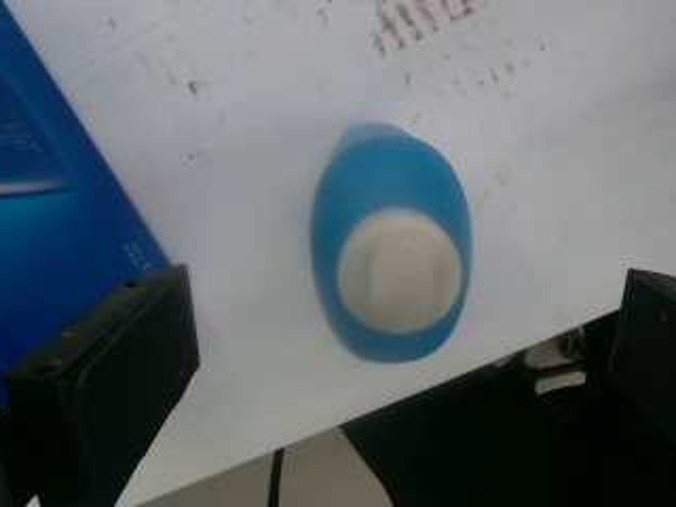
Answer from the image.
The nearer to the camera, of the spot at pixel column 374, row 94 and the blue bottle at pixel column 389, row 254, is the blue bottle at pixel column 389, row 254.
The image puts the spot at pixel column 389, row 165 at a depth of 5.1in.
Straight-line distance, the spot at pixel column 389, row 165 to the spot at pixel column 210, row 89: 7.3in.
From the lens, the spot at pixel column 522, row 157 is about 10.9in away.
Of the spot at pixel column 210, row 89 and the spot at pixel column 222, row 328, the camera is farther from the spot at pixel column 222, row 328.
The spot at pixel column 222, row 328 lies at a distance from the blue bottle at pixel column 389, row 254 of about 9.0in.
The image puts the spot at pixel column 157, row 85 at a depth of 10.8in.
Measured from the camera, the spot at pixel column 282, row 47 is 10.5in away.
